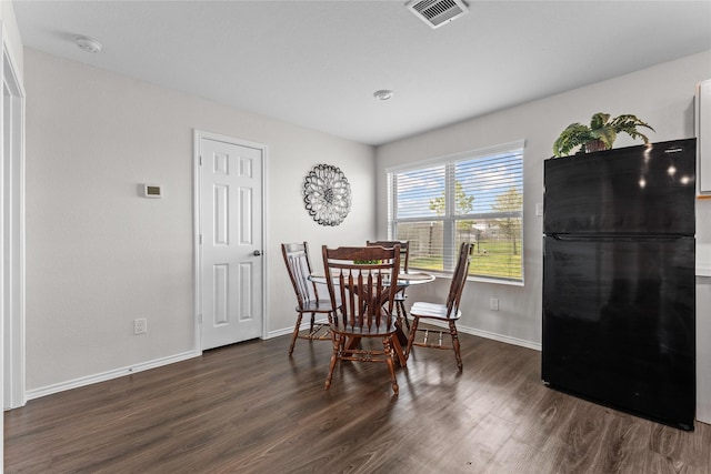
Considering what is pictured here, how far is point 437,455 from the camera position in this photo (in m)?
1.73

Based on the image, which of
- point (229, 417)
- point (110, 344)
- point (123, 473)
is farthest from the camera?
point (110, 344)

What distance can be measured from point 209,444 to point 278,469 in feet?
1.51

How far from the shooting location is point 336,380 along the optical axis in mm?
2604

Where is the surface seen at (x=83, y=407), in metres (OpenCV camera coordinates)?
(-1.77, 1.12, 2.22)

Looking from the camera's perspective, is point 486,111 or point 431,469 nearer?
point 431,469

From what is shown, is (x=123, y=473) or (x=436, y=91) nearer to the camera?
(x=123, y=473)

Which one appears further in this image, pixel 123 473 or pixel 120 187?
pixel 120 187

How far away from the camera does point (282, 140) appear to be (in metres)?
3.83

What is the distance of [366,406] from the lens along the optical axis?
2.20 m

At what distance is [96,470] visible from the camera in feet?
5.40

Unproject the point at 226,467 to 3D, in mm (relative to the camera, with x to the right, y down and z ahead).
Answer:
(-631, 1127, 1658)

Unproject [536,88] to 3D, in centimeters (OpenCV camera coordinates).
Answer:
(159, -131, 300)

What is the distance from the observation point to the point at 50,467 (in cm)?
166

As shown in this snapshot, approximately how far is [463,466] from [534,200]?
2.53 metres

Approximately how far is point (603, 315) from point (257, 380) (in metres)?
2.49

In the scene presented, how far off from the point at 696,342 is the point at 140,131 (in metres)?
4.18

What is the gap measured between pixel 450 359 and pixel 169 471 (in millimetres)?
2219

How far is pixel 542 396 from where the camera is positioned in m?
2.33

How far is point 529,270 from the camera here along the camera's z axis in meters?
3.34

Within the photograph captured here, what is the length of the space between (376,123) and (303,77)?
4.28ft

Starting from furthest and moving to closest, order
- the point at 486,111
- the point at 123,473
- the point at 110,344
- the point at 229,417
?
the point at 486,111, the point at 110,344, the point at 229,417, the point at 123,473

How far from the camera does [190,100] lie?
10.3ft
